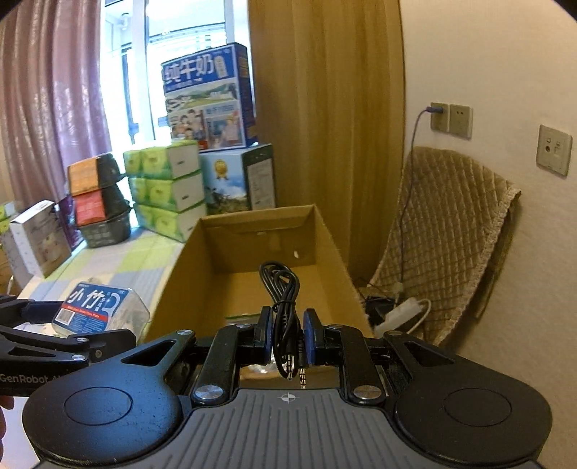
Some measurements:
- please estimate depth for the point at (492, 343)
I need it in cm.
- 54.7 cm
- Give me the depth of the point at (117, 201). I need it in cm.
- 65.4 cm
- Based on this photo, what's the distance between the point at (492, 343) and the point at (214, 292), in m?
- 0.713 m
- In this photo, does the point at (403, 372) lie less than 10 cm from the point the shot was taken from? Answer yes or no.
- yes
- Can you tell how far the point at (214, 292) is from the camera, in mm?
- 486 mm
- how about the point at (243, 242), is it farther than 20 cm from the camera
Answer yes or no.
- yes
